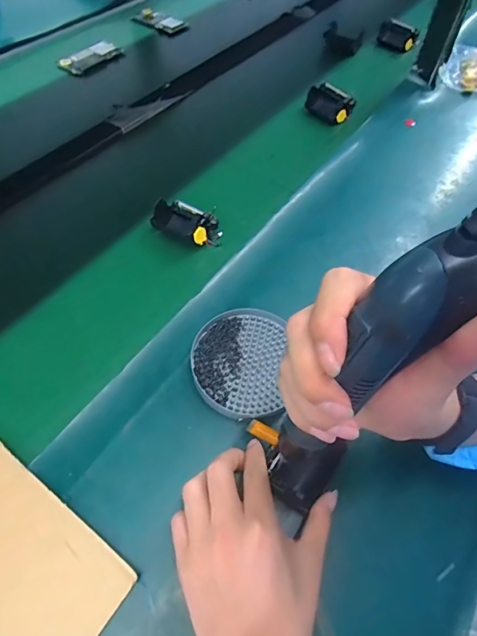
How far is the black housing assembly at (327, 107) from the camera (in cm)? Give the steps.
Edge pixels: (307, 92), (349, 115)
Physical span ≈ 8.2 cm
Span in the image = √((349 − 307)² + (115 − 92)²) = 48 px
Focal length ≈ 390 px
Distance = focal length × physical span ÷ span in the image = 390 × 8.2 ÷ 48 = 66.6 cm
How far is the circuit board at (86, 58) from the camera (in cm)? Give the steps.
Edge pixels: (63, 70), (117, 47)
Physical span ≈ 11.4 cm
Span in the image = √((117 − 63)² + (70 − 47)²) = 59 px
Distance = focal length × physical span ÷ span in the image = 390 × 11.4 ÷ 59 = 75.4 cm
